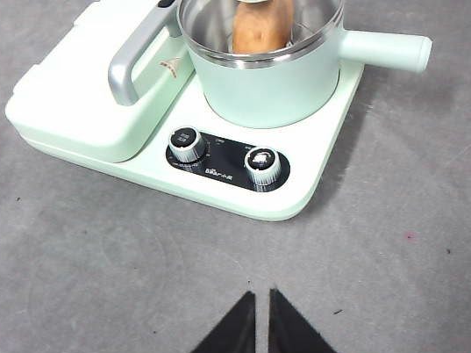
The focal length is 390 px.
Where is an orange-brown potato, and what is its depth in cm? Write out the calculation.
Pixel: (262, 24)
Endpoints: (233, 26), (291, 26)
Size in pixels = 291 - 233 = 58 px
True size ≈ 6.0 cm
Depth = focal length * true size / size in pixels = 390 * 6.0 / 58 = 40.3 cm
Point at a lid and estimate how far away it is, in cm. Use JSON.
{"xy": [63, 107], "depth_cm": 42.2}
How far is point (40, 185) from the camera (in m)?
0.491
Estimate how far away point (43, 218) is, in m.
0.466
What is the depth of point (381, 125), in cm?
46.6
